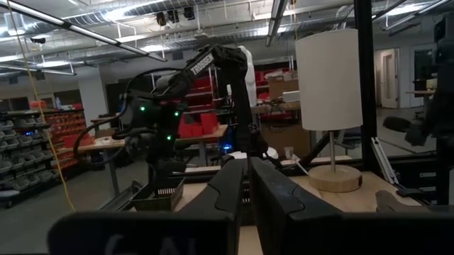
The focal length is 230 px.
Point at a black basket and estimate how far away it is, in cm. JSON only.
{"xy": [159, 199], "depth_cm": 57.4}
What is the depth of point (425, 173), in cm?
70.4
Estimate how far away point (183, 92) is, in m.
0.53
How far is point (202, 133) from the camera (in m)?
2.29
